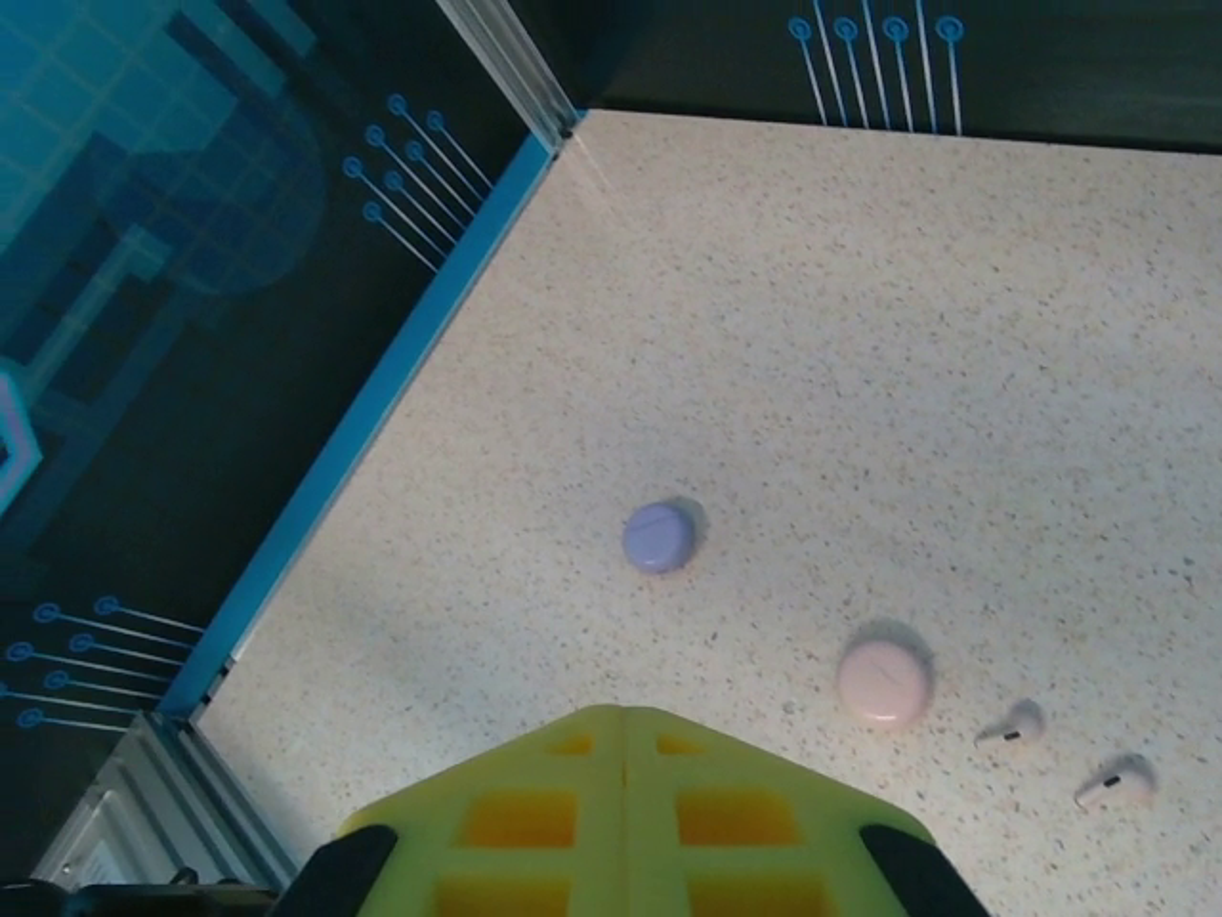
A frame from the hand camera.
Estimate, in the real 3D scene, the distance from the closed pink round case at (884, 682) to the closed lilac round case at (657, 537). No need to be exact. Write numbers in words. Seventeen centimetres
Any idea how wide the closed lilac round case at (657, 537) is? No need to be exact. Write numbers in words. Five centimetres
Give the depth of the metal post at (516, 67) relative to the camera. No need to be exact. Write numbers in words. Seventy-five centimetres
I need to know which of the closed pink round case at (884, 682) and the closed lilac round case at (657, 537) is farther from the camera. The closed lilac round case
